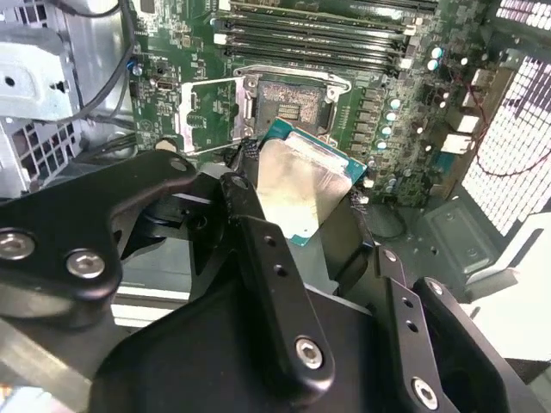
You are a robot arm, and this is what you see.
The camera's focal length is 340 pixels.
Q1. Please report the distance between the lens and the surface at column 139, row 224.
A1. About 9.8 cm from the camera.

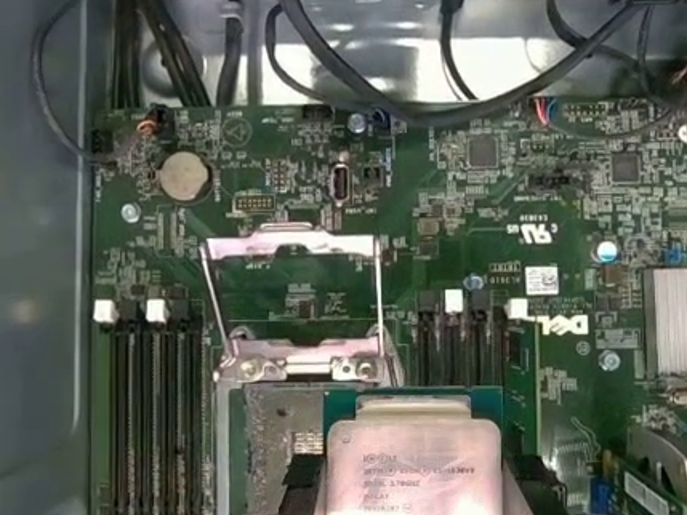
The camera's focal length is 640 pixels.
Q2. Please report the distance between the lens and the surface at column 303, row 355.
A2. About 25.5 cm from the camera.

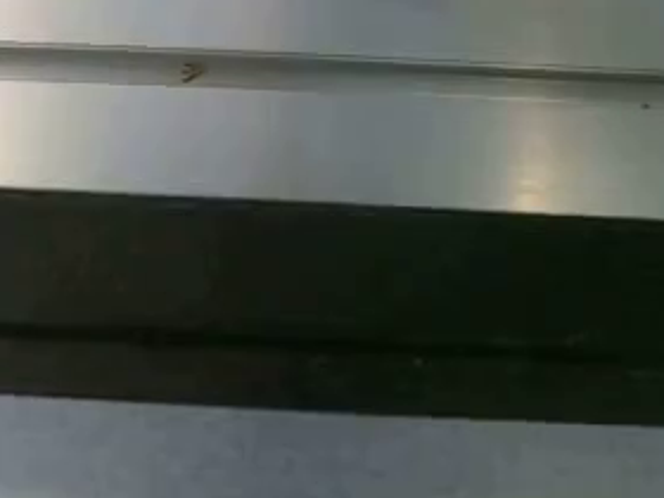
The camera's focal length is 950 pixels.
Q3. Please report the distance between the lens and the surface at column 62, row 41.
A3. About 23.6 cm from the camera.

